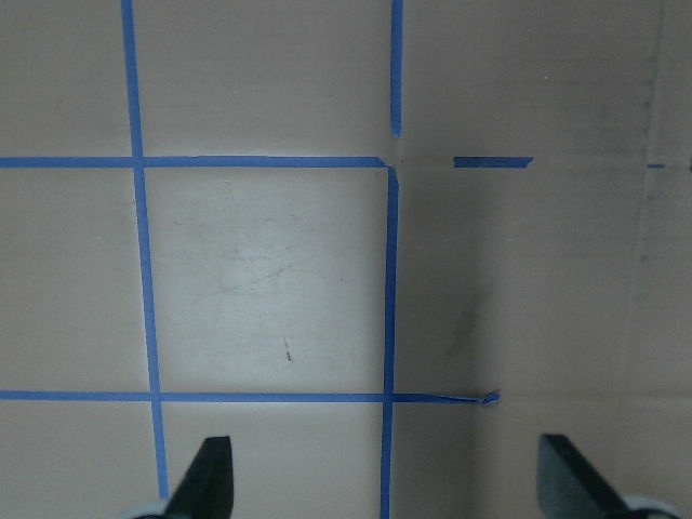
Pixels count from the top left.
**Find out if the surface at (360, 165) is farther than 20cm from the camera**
yes

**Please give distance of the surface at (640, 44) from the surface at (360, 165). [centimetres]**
The distance is about 27.1cm.

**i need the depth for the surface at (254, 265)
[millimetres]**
Approximately 486mm.

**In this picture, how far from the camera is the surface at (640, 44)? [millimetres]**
Somewhere near 444mm.

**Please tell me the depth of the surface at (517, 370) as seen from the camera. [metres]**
I'd say 0.508m.

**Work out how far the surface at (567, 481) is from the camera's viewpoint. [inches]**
It's roughly 4.9in from the lens.

